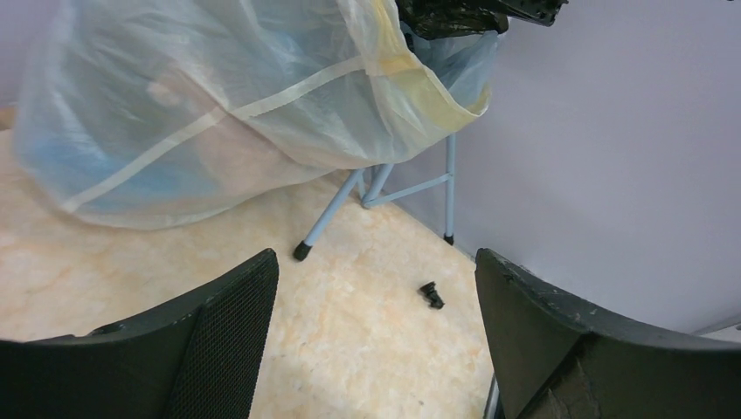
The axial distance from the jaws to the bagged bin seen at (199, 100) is 8 inches.
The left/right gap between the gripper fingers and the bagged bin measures 6 inches to the left.
